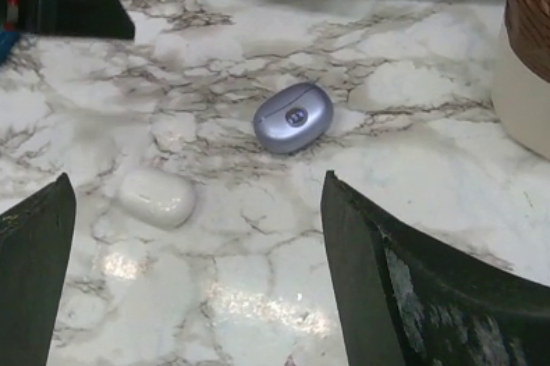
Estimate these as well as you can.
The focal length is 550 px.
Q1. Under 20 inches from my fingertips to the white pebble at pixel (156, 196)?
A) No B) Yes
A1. B

